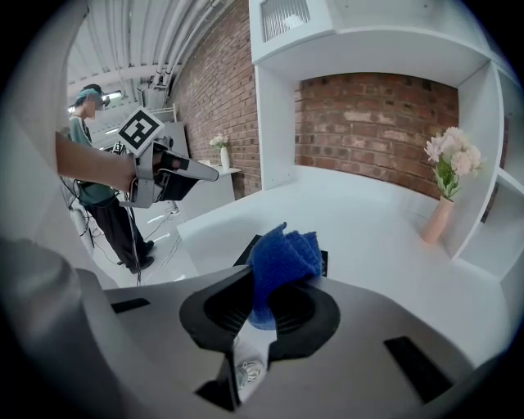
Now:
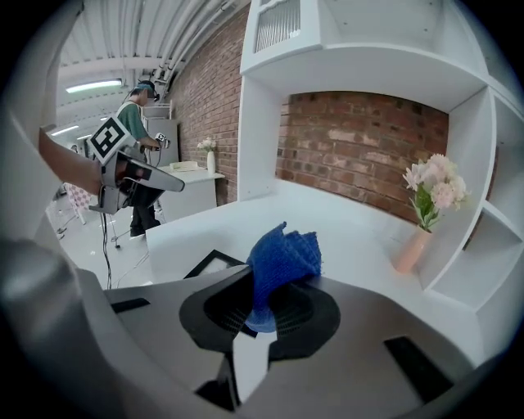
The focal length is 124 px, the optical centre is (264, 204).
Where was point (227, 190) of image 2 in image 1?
[243, 183]
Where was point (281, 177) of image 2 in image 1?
[300, 163]
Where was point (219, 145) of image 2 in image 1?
[231, 140]
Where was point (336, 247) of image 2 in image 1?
[369, 223]
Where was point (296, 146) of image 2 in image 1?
[313, 130]
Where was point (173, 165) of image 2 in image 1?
hidden
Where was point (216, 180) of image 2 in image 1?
[232, 175]
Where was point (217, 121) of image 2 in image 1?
[226, 116]
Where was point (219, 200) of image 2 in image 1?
[236, 194]
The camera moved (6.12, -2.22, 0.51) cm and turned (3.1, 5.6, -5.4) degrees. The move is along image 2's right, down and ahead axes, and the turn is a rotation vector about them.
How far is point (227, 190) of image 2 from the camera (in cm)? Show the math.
Same point in image 1: (243, 183)
Lens distortion: small
Corrected for the turn = (243, 183) rotated by (-3.1, -5.6, 5.4) degrees = (232, 187)
Disparity in x = 232 - 227 = 5 px, too small to triangulate
Depth ≈ 115.1 cm
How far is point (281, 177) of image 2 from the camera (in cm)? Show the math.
Same point in image 1: (300, 163)
Lens distortion: small
Corrected for the turn = (300, 163) rotated by (-3.1, -5.6, 5.4) degrees = (290, 174)
Disparity in x = 290 - 281 = 9 px, too small to triangulate
Depth ≈ 71.9 cm
